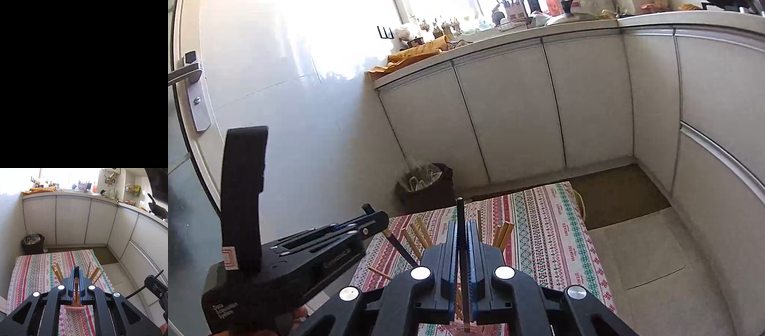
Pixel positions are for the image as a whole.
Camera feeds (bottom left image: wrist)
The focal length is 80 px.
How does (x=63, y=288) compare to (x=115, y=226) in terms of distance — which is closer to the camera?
(x=63, y=288)

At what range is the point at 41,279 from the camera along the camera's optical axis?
0.372m

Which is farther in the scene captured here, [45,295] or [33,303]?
[45,295]

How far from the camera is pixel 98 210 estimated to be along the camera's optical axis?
895mm

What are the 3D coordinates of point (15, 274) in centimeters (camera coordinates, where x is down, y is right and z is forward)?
(14.0, -41.0, 32.9)

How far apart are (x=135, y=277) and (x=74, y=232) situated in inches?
36.64

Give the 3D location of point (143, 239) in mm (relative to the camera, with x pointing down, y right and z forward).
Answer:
(-126, 596, 618)

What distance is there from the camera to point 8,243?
1.392 feet

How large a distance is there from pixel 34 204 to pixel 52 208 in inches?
8.81

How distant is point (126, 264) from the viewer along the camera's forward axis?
35.25 inches

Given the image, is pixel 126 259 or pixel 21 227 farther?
pixel 126 259

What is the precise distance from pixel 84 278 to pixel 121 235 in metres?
1.006

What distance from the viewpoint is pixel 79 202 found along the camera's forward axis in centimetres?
78.0

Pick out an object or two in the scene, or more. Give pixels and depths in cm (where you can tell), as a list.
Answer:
- dark chopstick (76,284)
- dark bin (33,245): 66.3 cm
- striped patterned cloth (32,271): 39.1 cm
- white cabinets (72,219): 89.0 cm
- pink perforated holder (75,308): 22.0 cm

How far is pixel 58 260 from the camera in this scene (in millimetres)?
512

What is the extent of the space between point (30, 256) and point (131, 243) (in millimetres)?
986

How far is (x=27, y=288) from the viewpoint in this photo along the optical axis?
1.001 feet

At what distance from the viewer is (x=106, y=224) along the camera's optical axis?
3.438ft
